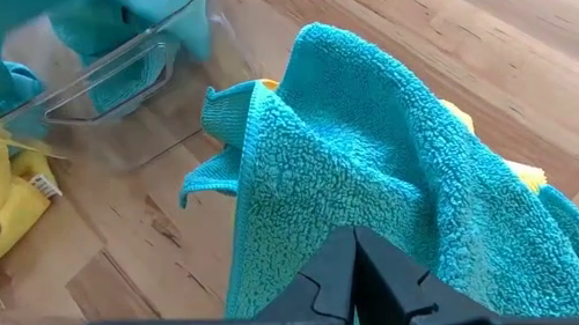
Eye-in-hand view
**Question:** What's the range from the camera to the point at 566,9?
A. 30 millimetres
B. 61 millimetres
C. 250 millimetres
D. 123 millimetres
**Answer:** C.

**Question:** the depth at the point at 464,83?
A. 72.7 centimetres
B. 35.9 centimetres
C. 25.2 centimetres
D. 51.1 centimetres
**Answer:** C.

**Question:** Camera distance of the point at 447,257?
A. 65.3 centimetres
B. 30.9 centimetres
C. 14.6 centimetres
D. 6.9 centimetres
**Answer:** C.

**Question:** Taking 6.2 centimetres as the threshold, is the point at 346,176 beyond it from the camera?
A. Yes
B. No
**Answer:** A.

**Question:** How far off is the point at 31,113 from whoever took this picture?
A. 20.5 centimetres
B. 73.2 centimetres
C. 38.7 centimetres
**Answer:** A.

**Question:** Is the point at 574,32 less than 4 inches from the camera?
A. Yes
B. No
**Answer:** B.

